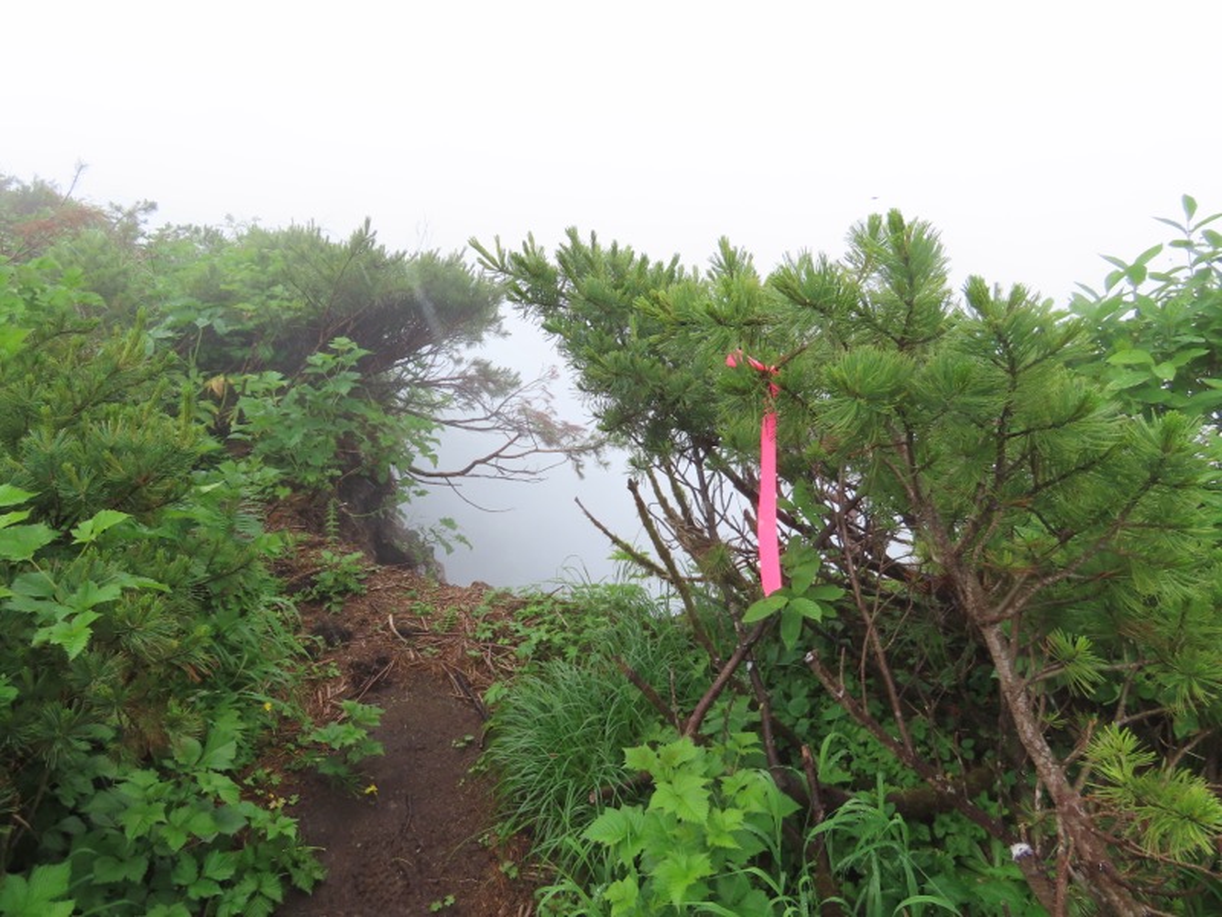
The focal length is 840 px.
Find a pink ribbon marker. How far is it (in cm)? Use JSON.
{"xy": [766, 479], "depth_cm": 124.5}
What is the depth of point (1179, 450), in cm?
92.9
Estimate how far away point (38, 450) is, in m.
1.21
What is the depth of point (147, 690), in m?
1.30
